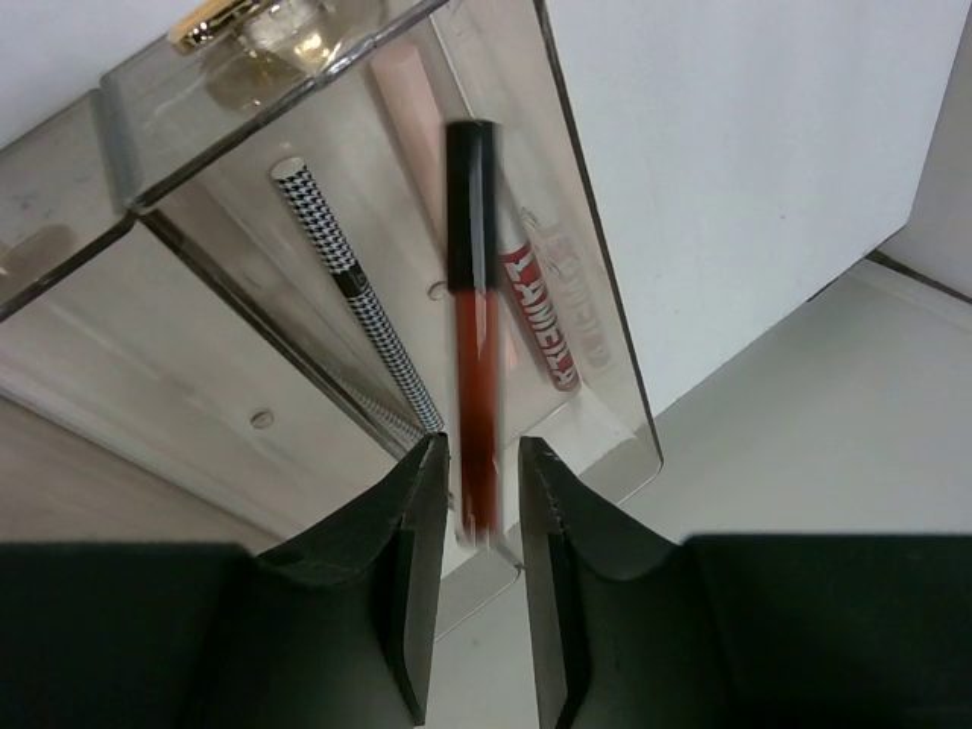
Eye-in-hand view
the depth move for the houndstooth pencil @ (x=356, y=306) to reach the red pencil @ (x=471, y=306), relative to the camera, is closer
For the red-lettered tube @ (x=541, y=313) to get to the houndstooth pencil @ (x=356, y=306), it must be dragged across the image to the left.
